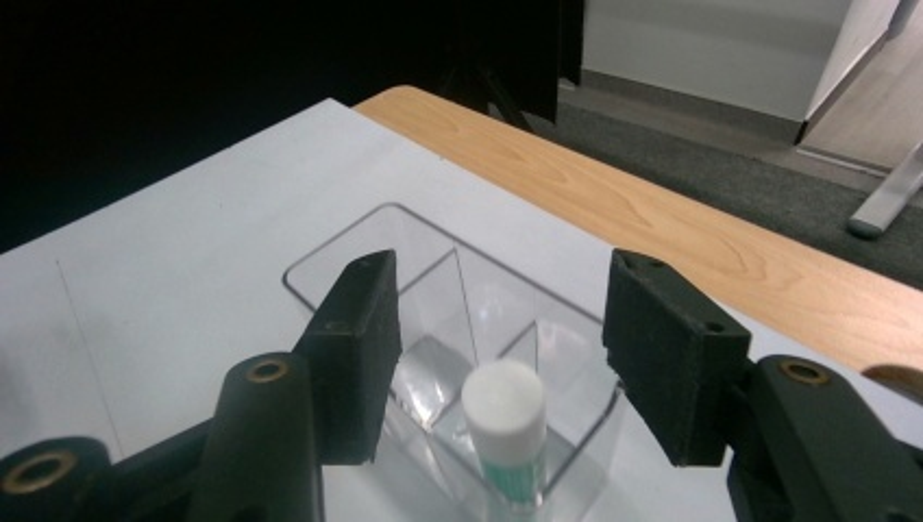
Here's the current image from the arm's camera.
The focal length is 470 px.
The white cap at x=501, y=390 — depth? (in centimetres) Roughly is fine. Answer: 14
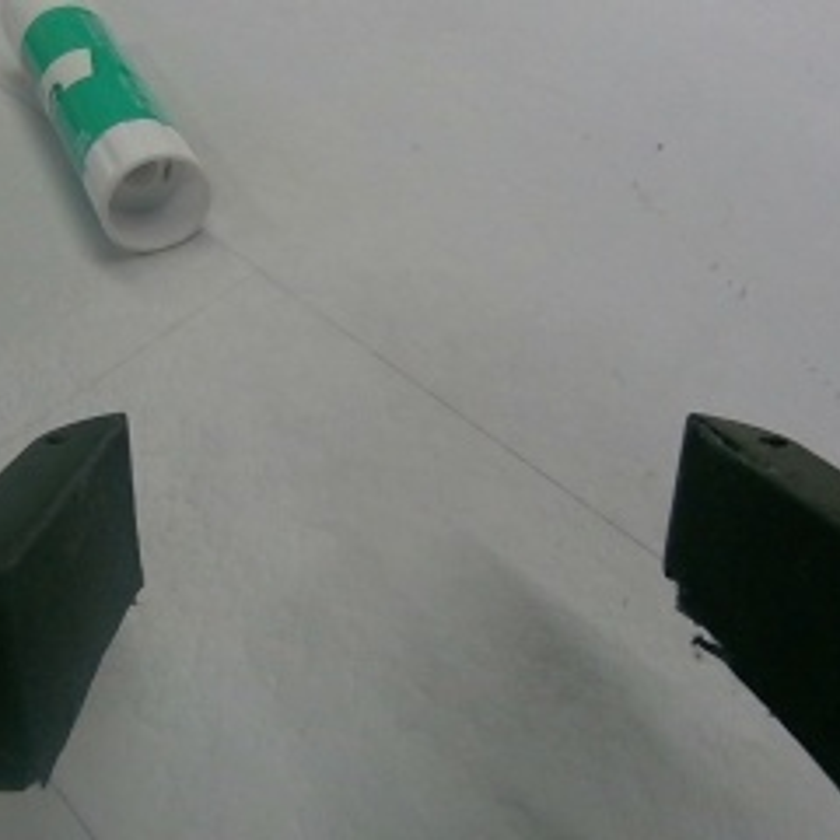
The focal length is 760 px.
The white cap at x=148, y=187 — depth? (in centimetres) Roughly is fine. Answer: 16
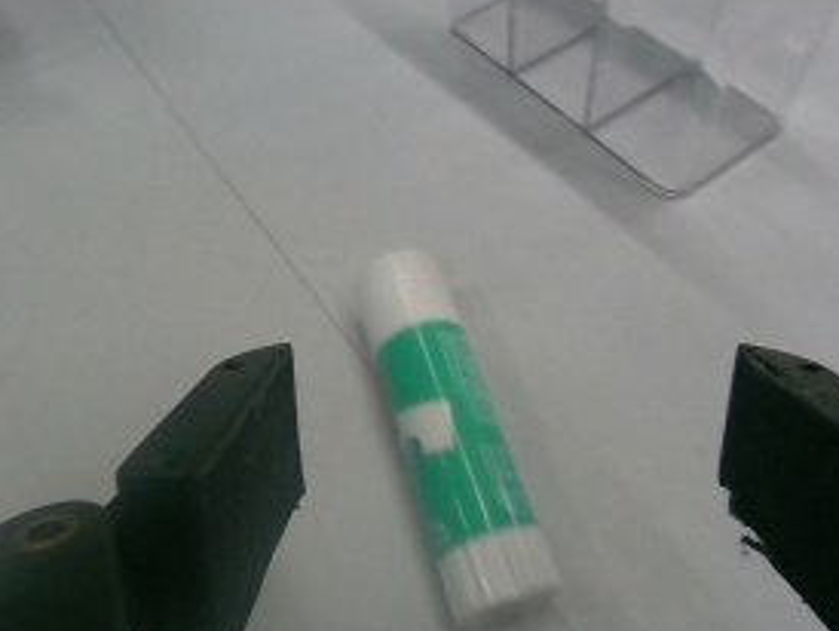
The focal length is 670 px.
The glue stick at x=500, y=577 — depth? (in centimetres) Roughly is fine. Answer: 14
